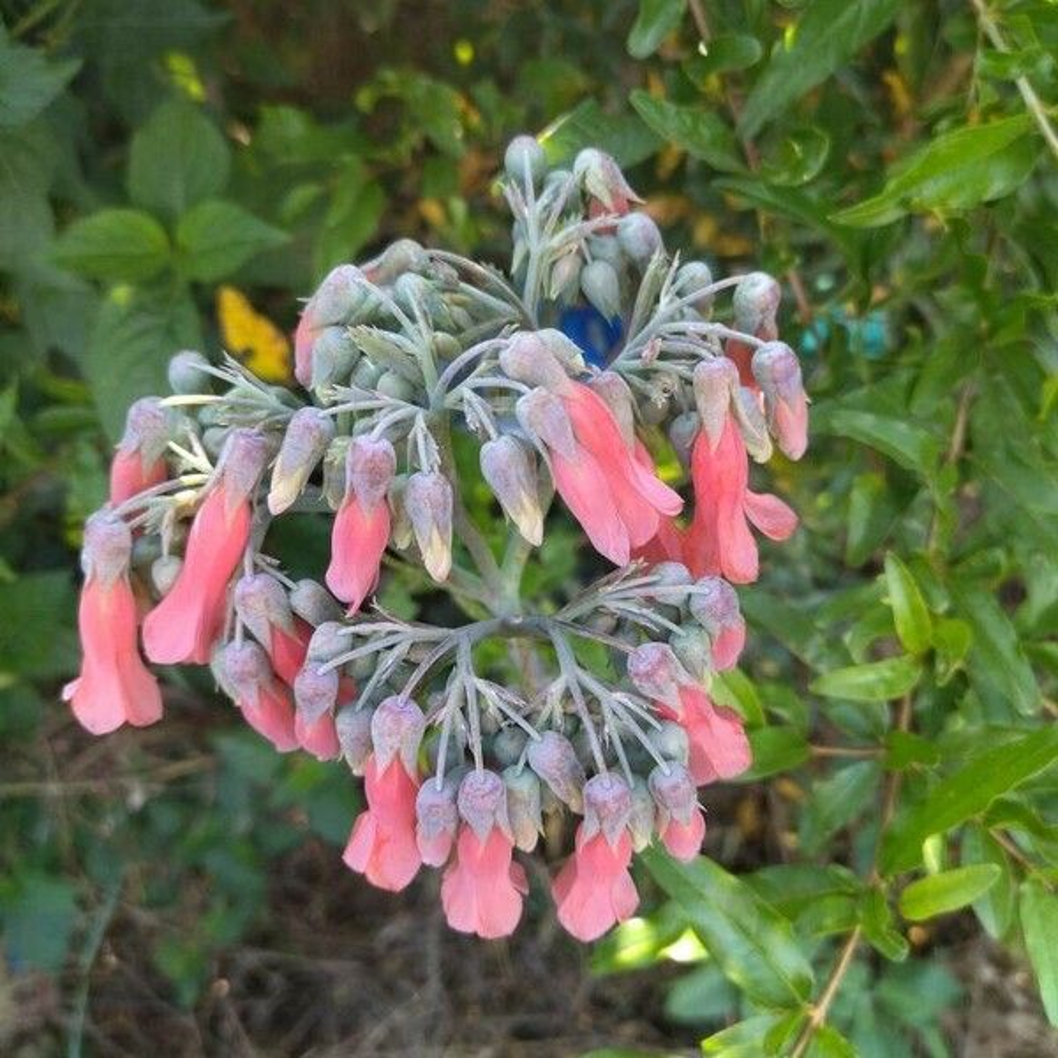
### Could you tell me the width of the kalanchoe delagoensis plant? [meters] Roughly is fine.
approx. 0.09 metres

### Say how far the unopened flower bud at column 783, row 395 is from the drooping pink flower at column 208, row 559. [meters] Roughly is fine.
approx. 0.08 metres

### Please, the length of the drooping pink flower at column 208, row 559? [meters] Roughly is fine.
approx. 0.03 metres

